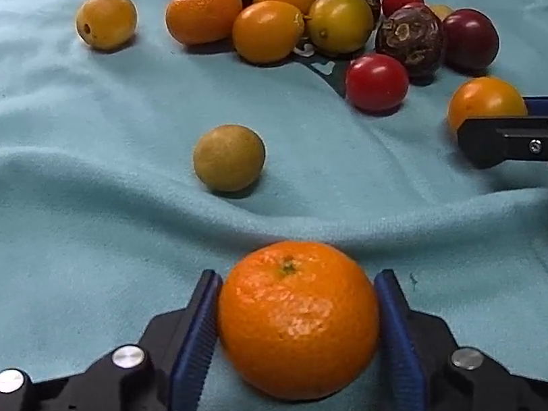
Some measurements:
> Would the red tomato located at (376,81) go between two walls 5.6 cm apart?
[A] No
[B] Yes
[B] Yes
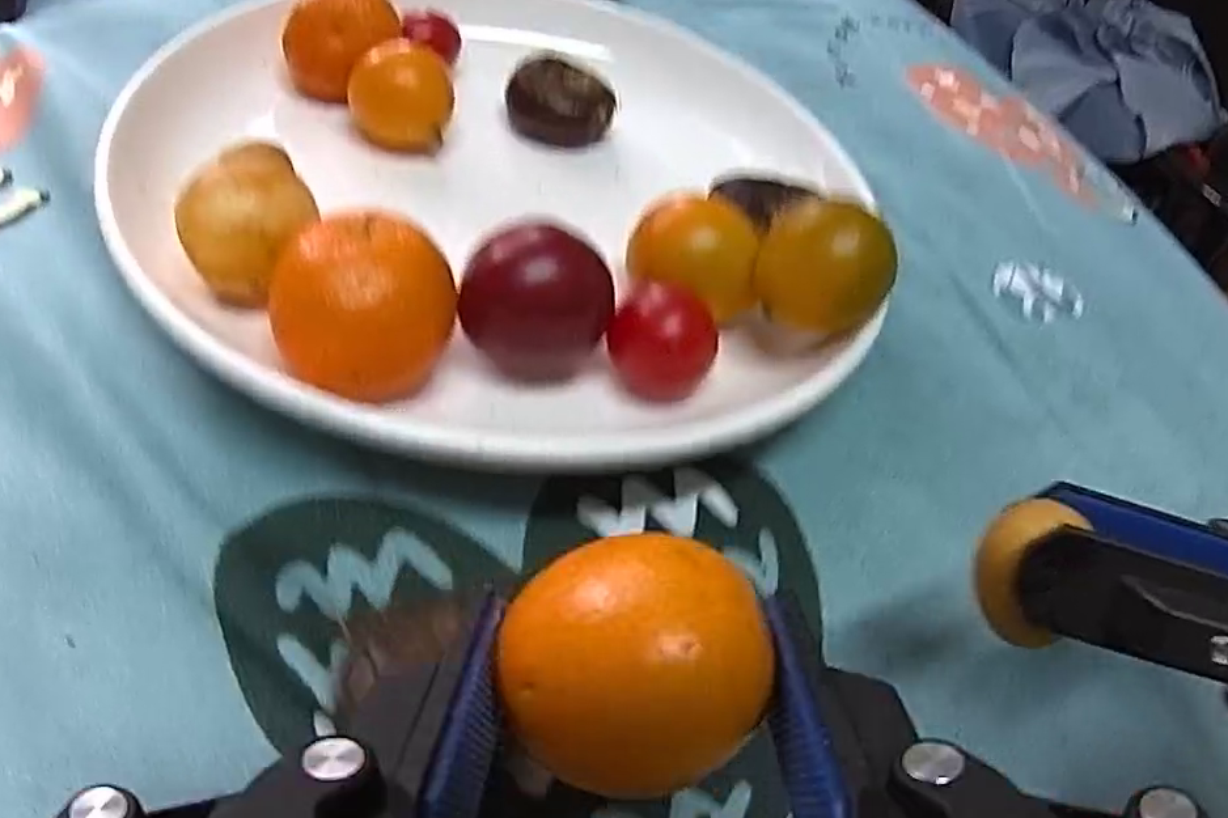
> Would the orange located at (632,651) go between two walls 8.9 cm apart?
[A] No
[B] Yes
[B] Yes
